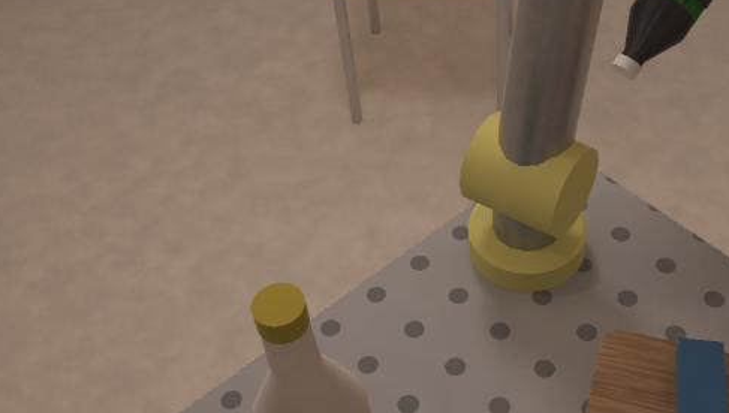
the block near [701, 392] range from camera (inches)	23.4
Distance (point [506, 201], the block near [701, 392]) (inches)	10.2
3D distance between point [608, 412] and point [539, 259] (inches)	9.7
